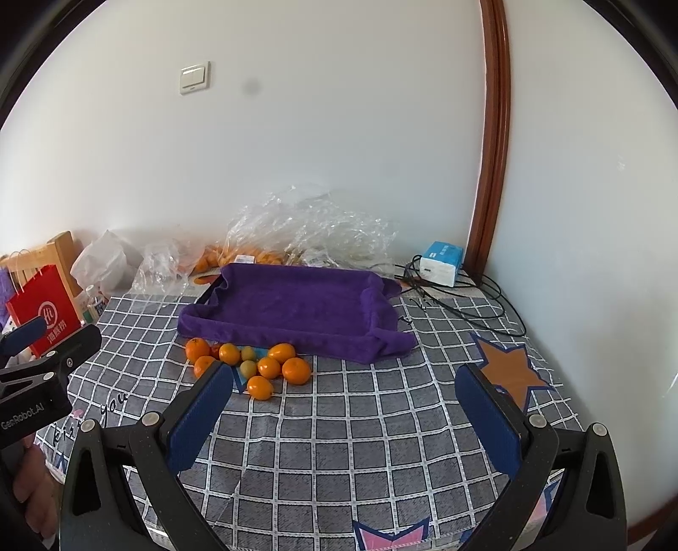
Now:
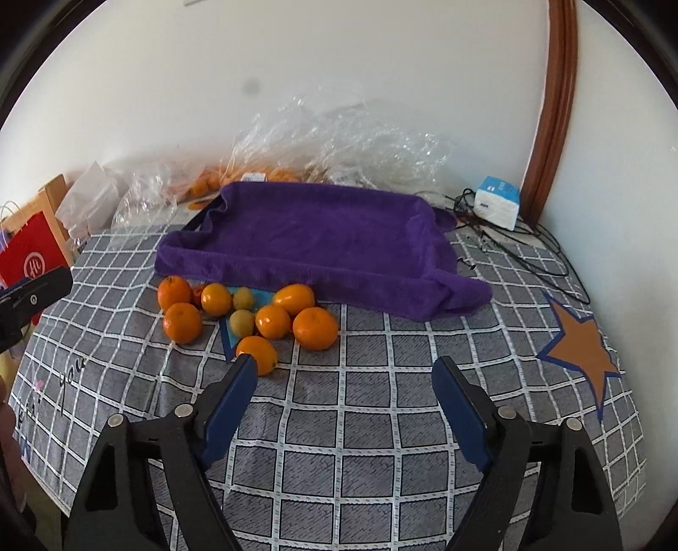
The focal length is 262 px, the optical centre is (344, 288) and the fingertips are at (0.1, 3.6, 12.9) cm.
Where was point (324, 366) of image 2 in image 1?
[303, 394]
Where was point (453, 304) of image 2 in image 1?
[387, 351]
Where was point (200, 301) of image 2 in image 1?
[218, 355]
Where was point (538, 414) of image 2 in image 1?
[453, 419]
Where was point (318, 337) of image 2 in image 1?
[298, 376]
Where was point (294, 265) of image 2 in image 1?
[279, 331]
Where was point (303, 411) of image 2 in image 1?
[290, 419]
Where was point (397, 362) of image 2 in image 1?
[350, 390]
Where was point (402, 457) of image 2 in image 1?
[353, 443]
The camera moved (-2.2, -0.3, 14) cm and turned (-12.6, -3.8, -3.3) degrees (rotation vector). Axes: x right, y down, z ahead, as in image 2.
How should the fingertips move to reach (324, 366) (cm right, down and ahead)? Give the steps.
Same point in image 1: (303, 394)
Lens distortion: too large to triangulate
Depth by eye ~ 22.0 cm
Right of the camera ~ -1.7 cm
Down from the camera ~ 6.8 cm
From the fingertips = (right, down, depth) - fingertips = (-1.7, 6.8, 22.0) - (0.1, 3.6, 12.9) = (-1.8, 3.2, 9.1) cm
Between the fingers? no
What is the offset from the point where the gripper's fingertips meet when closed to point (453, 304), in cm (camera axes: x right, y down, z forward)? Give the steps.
Same point in image 1: (387, 351)
Lens distortion: too large to triangulate
Depth by eye ~ 24.9 cm
Right of the camera ~ 11.0 cm
Down from the camera ~ 1.7 cm
From the fingertips = (right, down, depth) - fingertips = (11.0, 1.7, 24.9) - (0.1, 3.6, 12.9) = (10.9, -1.9, 12.0) cm
Between the fingers? no
